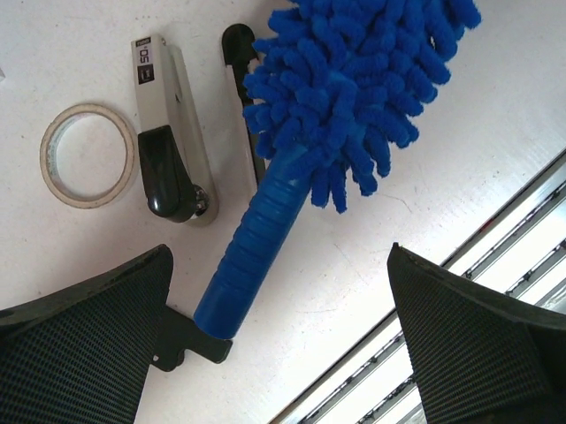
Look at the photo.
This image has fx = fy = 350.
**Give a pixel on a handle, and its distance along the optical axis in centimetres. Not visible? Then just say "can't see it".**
x=252, y=256, 15.8 cm

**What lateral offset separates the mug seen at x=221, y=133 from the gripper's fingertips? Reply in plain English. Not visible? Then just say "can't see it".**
can't see it

